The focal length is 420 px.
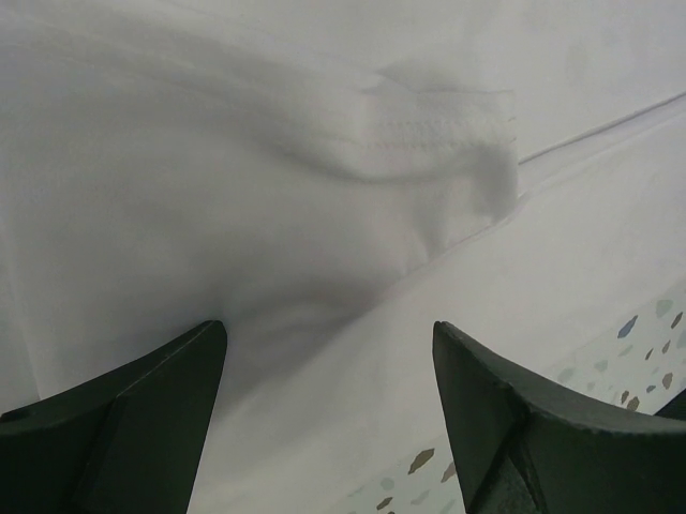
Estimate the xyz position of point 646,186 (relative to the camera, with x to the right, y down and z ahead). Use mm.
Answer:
(167, -41, 232)

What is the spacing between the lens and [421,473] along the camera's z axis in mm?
237

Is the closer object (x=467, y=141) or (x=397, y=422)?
(x=467, y=141)

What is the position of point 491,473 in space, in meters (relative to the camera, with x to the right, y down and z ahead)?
(0.031, 0.046, 0.090)

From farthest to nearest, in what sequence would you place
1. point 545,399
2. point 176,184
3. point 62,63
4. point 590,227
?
point 590,227 → point 176,184 → point 62,63 → point 545,399

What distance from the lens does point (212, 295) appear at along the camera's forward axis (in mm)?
143

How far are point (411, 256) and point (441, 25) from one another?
8.8 cm

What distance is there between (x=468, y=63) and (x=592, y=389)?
24.3 cm

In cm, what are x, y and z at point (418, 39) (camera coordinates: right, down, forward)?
(2.4, -7.8, 14.6)

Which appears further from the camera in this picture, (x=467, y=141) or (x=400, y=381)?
(x=400, y=381)

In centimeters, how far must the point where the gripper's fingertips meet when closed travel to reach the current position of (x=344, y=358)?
3.9

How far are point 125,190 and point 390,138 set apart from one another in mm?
91

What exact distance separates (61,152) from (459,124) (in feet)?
0.44

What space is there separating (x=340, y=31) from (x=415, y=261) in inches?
3.67

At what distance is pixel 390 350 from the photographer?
0.632ft

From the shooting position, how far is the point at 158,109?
0.12 metres

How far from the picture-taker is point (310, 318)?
0.545 feet

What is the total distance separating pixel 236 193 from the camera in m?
0.14

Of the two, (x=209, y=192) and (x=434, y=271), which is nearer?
(x=209, y=192)

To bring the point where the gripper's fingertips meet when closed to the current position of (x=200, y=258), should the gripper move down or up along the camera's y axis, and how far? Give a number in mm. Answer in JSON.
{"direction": "up", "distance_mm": 25}

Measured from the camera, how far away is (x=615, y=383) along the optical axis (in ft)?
0.98

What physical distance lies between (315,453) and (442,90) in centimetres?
16.7

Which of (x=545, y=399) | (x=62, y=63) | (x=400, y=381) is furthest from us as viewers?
(x=400, y=381)

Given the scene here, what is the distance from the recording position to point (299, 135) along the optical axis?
0.460 ft

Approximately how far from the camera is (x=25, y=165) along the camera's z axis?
111 mm

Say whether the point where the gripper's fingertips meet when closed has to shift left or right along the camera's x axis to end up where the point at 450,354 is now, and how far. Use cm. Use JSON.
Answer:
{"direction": "right", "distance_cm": 3.8}

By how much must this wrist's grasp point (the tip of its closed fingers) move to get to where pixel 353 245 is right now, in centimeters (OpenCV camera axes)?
(0.9, -3.0, 1.6)
